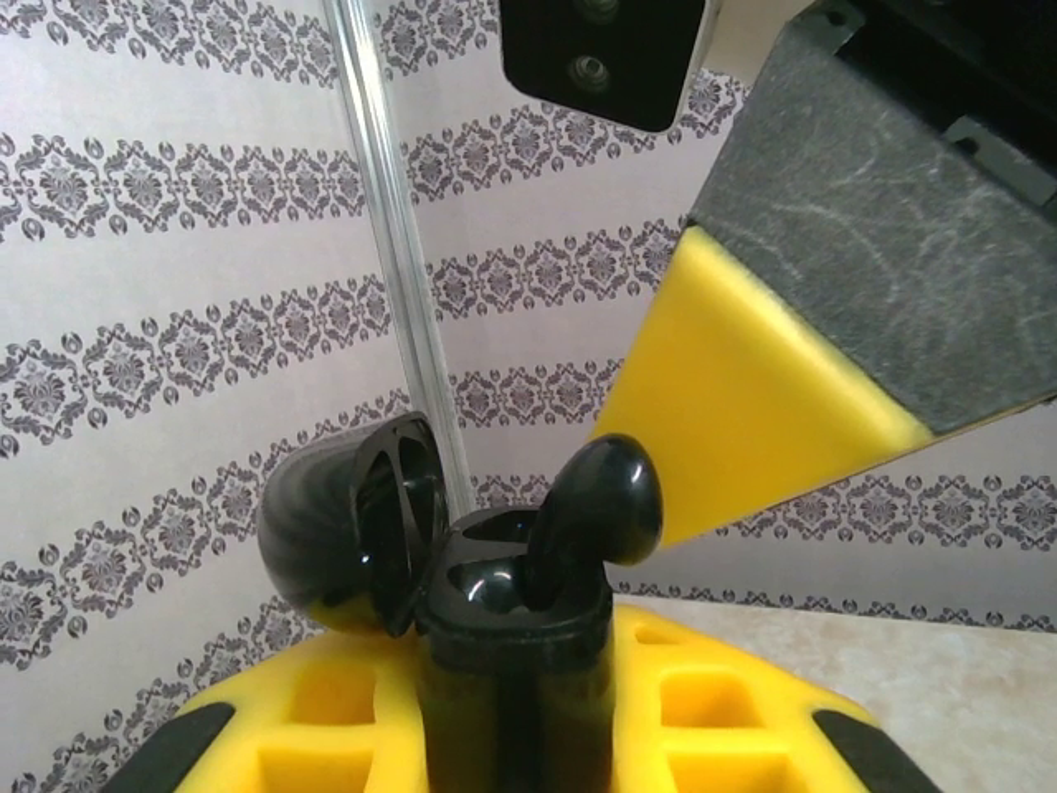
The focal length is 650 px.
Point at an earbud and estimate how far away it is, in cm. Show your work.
Position in the image: (600, 512)
Edges: (527, 543), (658, 481)
Size in pixels = √((658 − 527)² + (543 − 481)²) = 145 px
Physical size ≈ 1.7 cm
Depth = focal length × physical size ÷ size in pixels = 650 × 1.7 ÷ 145 = 7.6 cm
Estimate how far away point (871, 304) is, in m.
0.07
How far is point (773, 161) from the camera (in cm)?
7.5
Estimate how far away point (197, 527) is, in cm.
53.3
